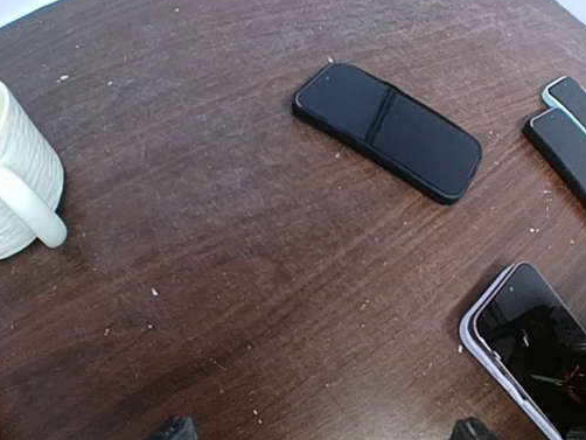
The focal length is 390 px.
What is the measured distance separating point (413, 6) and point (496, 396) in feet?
1.39

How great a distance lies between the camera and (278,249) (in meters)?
0.25

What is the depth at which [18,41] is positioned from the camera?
13.50 inches

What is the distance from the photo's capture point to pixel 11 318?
8.30 inches

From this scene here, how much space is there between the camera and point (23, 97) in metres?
0.30

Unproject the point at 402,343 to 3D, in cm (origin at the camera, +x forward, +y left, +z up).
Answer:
(22.5, -6.6, -7.6)

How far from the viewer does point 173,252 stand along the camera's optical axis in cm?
24.3

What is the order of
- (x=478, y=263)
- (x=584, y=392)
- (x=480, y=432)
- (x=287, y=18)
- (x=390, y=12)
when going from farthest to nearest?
(x=390, y=12), (x=287, y=18), (x=478, y=263), (x=584, y=392), (x=480, y=432)

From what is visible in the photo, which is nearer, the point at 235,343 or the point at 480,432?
the point at 480,432

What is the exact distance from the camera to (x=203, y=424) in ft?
0.64

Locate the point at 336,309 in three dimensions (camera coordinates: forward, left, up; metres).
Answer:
(0.233, -0.026, -0.055)

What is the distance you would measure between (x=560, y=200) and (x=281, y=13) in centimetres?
32.9

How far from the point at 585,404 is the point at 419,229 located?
6.67 inches

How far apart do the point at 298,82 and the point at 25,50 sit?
0.30 m

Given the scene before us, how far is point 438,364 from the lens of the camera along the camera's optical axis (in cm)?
22.0

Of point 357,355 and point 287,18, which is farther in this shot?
point 287,18

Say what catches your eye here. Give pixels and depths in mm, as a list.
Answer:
- phone [525,336]: 218 mm

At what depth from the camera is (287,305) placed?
232mm
